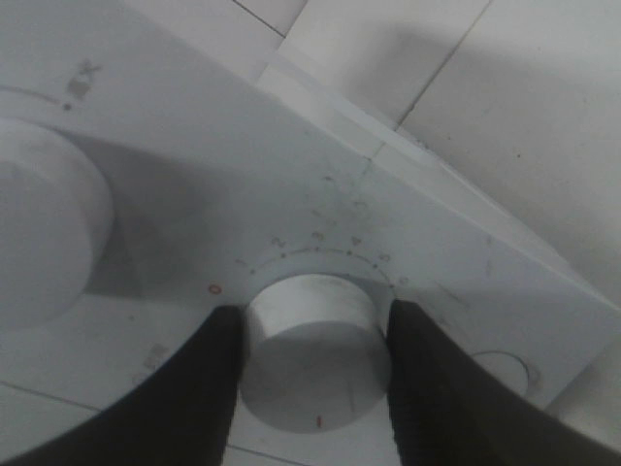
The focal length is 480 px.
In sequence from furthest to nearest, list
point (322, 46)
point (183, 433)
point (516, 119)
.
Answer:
point (322, 46), point (516, 119), point (183, 433)

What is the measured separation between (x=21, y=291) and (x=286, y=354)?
0.054 metres

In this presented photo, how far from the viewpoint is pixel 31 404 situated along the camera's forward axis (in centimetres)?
12.5

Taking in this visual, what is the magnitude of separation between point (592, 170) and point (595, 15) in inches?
3.96

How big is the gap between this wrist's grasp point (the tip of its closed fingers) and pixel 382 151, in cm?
5.3

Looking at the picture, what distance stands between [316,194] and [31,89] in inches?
2.39

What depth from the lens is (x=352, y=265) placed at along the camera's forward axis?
0.123m

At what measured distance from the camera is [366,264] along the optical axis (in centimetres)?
12.3

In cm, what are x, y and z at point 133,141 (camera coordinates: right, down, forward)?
(-3.6, -1.5, 10.0)

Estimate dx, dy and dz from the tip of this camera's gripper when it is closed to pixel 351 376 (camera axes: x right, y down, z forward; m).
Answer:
(0.009, 0.005, -0.011)

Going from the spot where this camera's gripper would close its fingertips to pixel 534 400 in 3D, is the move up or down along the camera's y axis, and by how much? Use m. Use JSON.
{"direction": "down", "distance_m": 0.029}

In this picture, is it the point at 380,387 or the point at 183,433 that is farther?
the point at 380,387

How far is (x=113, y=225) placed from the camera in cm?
10.6

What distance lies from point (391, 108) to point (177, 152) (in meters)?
0.332

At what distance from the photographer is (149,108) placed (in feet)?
0.321

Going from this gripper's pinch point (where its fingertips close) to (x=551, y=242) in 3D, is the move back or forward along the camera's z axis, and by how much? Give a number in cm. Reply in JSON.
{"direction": "forward", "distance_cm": 9.3}

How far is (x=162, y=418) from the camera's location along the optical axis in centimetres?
7.1

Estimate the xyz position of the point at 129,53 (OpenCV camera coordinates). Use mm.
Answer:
(-34, -31, 93)

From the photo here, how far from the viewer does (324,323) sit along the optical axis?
0.345 feet

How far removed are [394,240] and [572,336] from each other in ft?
0.235

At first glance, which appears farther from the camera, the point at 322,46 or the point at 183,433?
the point at 322,46

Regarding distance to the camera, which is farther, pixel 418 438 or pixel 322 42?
pixel 322 42

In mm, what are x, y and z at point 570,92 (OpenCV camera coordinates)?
(131, -62, 247)

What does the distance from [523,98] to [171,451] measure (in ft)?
0.887

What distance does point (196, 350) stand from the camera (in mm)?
92

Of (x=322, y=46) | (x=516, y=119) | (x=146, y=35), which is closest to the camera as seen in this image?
(x=146, y=35)

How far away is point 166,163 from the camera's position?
103 mm
